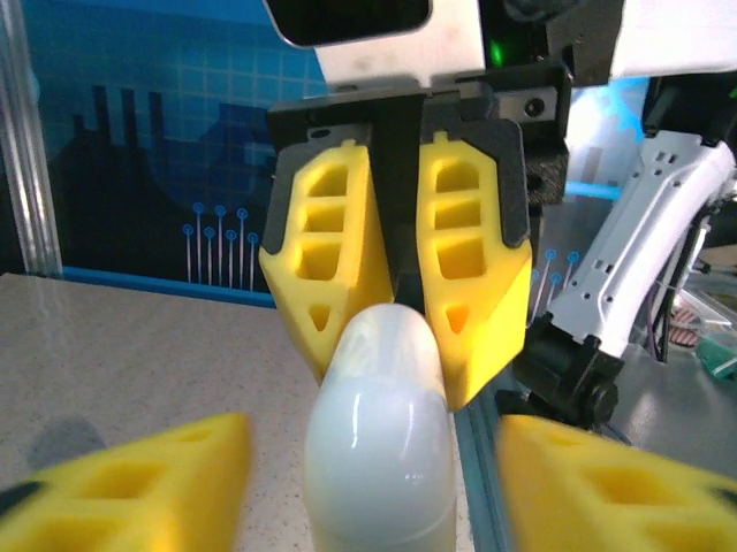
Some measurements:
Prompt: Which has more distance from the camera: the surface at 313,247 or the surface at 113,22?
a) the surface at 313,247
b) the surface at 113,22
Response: b

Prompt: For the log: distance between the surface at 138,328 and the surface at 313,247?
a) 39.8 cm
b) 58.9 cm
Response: b

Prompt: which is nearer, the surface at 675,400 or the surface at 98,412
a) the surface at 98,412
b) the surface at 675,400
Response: a

